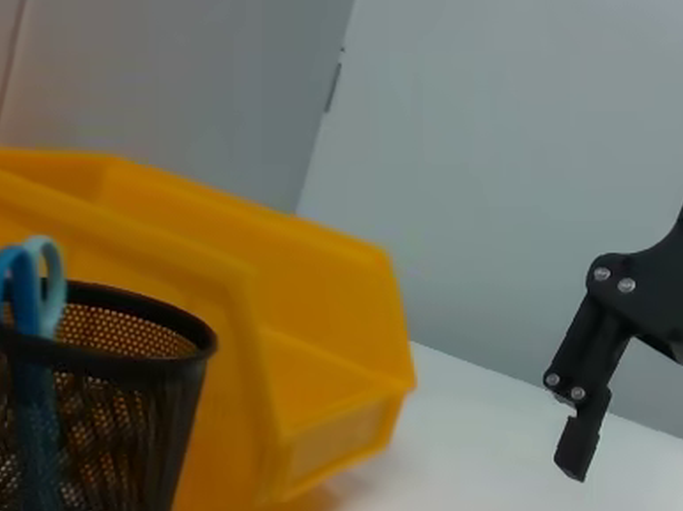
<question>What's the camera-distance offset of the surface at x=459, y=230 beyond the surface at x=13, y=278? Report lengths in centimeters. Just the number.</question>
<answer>57.1</answer>
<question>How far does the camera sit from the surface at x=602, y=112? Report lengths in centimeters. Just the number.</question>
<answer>89.7</answer>
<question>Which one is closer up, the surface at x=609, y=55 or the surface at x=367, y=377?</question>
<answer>surface at x=367, y=377</answer>
